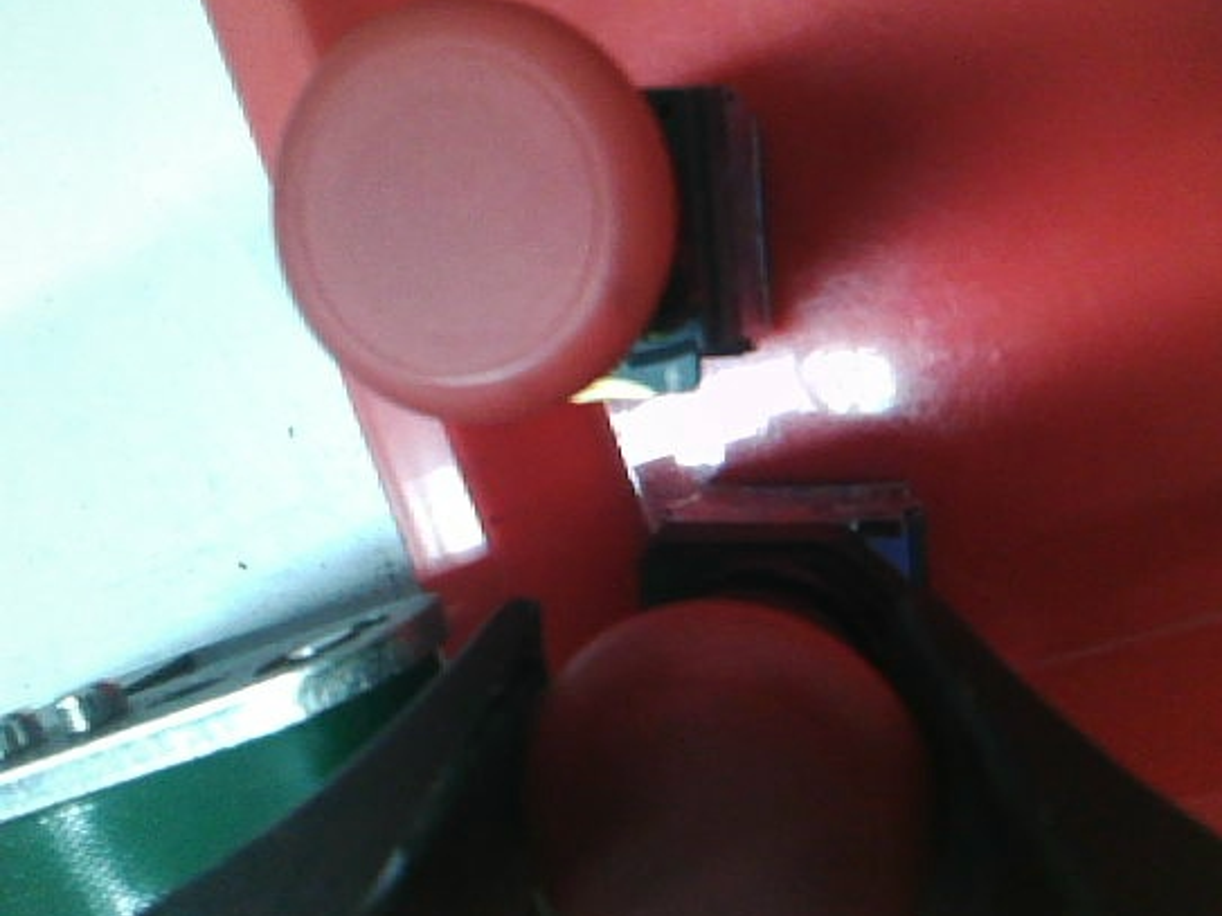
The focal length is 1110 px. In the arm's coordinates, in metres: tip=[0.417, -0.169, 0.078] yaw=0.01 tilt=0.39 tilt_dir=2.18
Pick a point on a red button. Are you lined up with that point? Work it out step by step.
Red button: pixel (734, 791)
Spot straight below the gripper: (742, 685)
Offset right in the image ~ 0.006 m
Offset up in the image ~ 0.001 m
Image right, in the arm's axes = (cos(yaw), sin(yaw)) = (cos(0.01), sin(0.01)) = (1.000, 0.010)
Image up, in the arm's axes = (-sin(yaw), cos(yaw)) = (-0.010, 1.000)
Move = offset right * image right + offset up * image up = 0.006 * (1.000, 0.010) + 0.001 * (-0.010, 1.000) = (0.006, 0.001) m
New position = tip + move = (0.417, -0.169) + (0.006, 0.001) = (0.423, -0.168) m
Distance to move = sqrt(0.006**2 + 0.001**2) = 0.006 m
Lined up (within 0.02 m)? 0.006 < 0.02, so yes
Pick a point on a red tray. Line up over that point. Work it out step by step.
Red tray: pixel (1081, 203)
Spot straight below the gripper: (742, 685)
Offset right in the image ~ 0.039 m
Offset up in the image ~ 0.055 m
Image right, in the arm's axes = (cos(yaw), sin(yaw)) = (cos(0.01), sin(0.01)) = (1.000, 0.010)
Image up, in the arm's axes = (-sin(yaw), cos(yaw)) = (-0.010, 1.000)
Move = offset right * image right + offset up * image up = 0.039 * (1.000, 0.010) + 0.055 * (-0.010, 1.000) = (0.038, 0.055) m
New position = tip + move = (0.417, -0.169) + (0.038, 0.055) = (0.455, -0.114) m
Distance to move = sqrt(0.038**2 + 0.055**2) = 0.067 m
Lined up before the move (within 0.02 m)? 0.067 >= 0.02, so no
